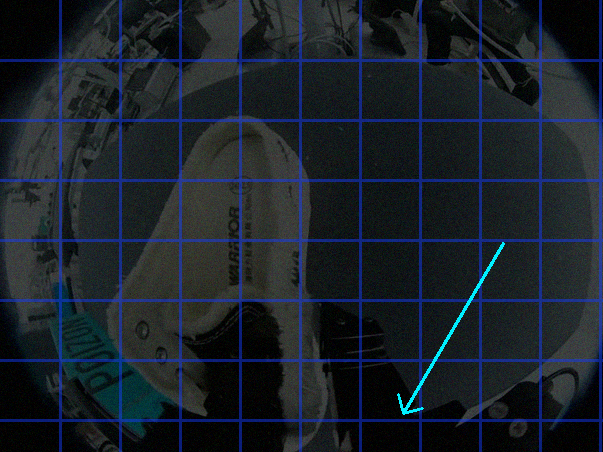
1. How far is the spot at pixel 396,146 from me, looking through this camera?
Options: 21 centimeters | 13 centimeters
13 centimeters
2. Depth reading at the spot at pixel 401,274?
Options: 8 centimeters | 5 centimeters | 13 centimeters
13 centimeters
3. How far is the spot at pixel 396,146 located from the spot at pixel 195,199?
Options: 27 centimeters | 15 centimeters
15 centimeters
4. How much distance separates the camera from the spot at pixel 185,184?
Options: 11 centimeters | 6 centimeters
11 centimeters
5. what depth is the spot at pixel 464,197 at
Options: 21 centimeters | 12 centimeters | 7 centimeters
12 centimeters
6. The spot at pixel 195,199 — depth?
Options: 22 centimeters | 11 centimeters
11 centimeters
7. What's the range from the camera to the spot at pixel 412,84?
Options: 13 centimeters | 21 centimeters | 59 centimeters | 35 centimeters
13 centimeters
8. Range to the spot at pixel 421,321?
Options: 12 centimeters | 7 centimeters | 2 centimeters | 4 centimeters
12 centimeters
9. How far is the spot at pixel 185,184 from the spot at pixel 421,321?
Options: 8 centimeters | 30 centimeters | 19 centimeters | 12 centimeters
19 centimeters
